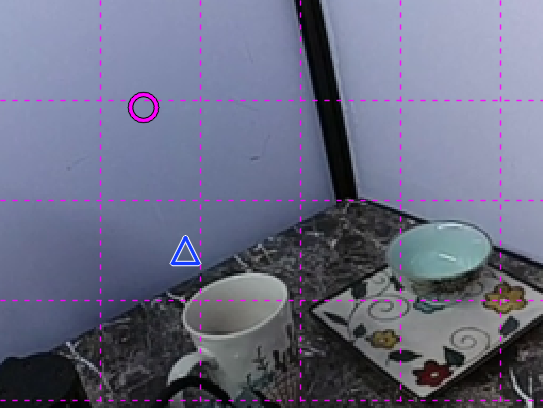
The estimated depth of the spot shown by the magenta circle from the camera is 77 cm.
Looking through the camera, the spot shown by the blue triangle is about 84 cm away.
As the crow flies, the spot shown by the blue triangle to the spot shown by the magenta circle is 23 cm.
